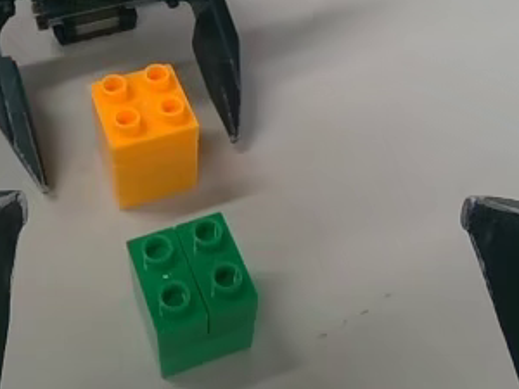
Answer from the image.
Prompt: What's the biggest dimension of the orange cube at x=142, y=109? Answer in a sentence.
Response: Lengthwise, the orange cube at x=142, y=109 comes in at around 47 mm.

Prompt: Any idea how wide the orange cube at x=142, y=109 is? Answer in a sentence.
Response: Width-wise, the orange cube at x=142, y=109 comes in at 30 mm.

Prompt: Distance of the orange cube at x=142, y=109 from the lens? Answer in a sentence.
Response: The range from the camera to the orange cube at x=142, y=109 is 227 mm.

